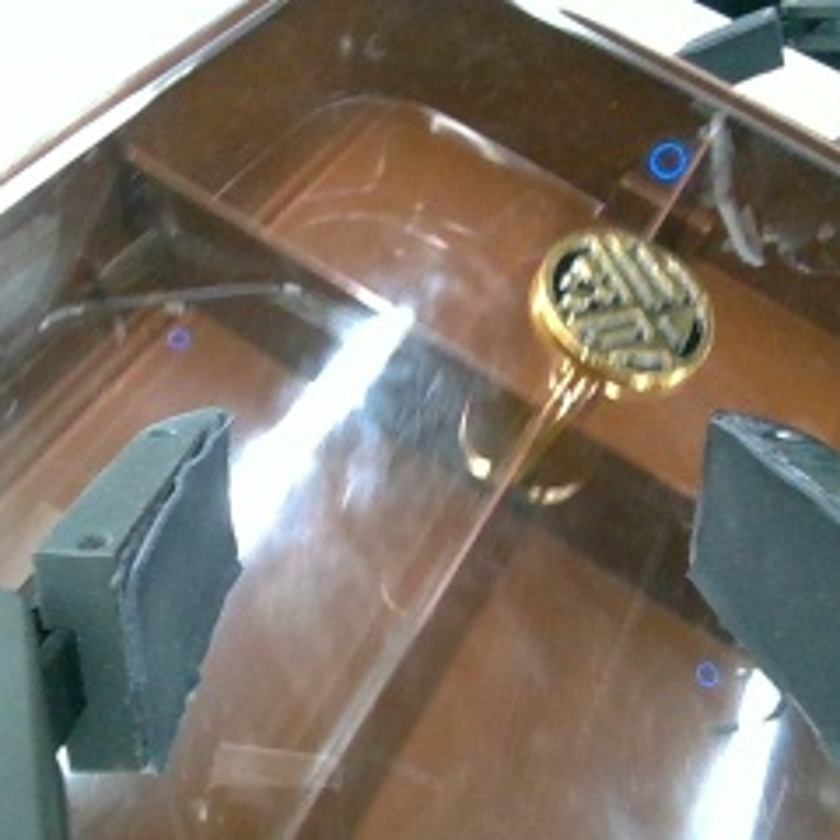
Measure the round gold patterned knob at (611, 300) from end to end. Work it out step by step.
Physical size ≈ 3.2 cm
Endpoints: (556, 245), (687, 376)
Size in the image = sqrt((687 - 556)^2 + (376 - 245)^2) = 185 px
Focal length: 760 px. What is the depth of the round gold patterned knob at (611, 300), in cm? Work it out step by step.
Depth = focal length * physical size / size in the image = 760 * 3.2 / 185 = 13.1 cm
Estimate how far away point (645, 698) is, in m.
0.19
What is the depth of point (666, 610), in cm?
20.4
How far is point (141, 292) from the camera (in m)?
0.22
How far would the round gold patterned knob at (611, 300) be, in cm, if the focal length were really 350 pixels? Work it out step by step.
Depth = focal length * physical size / size in the image = 350 * 3.2 / 185 = 6.1 cm
